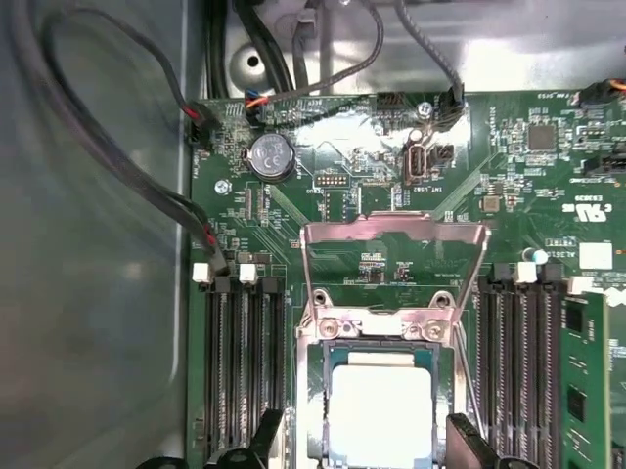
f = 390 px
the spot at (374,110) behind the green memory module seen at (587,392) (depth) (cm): 3.6
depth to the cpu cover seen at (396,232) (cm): 18.0
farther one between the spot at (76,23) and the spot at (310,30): spot at (310,30)
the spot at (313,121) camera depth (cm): 18.4
